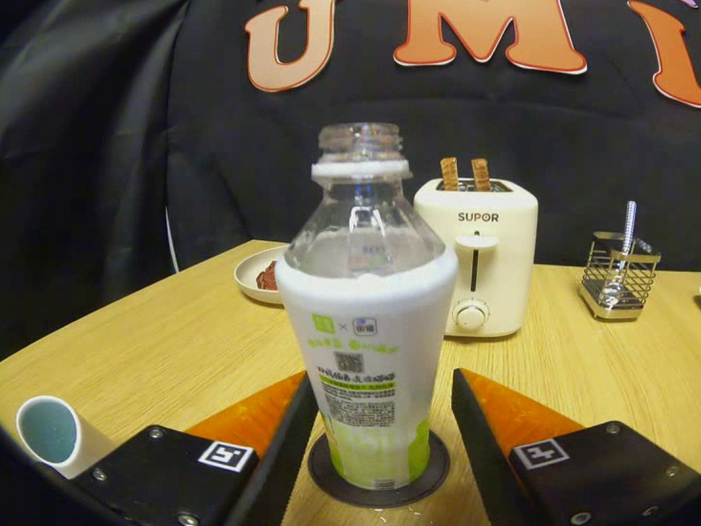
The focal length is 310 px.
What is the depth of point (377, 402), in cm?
8.9
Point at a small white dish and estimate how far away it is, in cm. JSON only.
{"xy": [251, 266], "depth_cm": 45.3}
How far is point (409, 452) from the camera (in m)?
0.106
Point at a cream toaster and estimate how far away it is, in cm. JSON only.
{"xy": [486, 220], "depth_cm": 23.4}
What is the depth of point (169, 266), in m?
0.789
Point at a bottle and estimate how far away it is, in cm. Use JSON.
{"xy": [366, 268], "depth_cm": 7.5}
